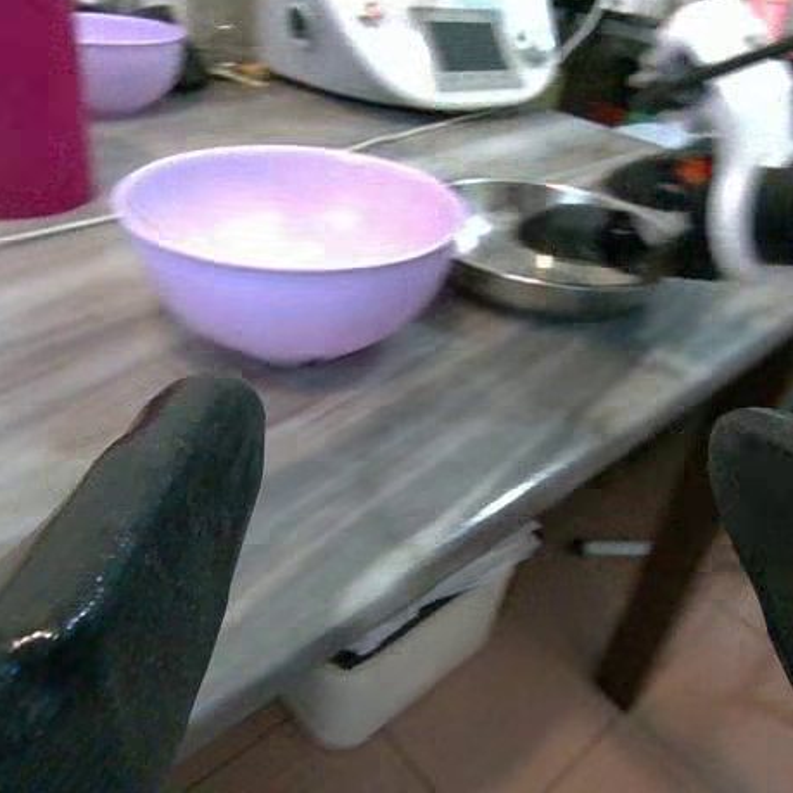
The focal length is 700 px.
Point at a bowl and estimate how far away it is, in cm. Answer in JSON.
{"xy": [289, 242], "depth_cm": 35.0}
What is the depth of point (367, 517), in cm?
23.1
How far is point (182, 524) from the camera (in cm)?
7.0
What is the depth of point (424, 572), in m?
0.218
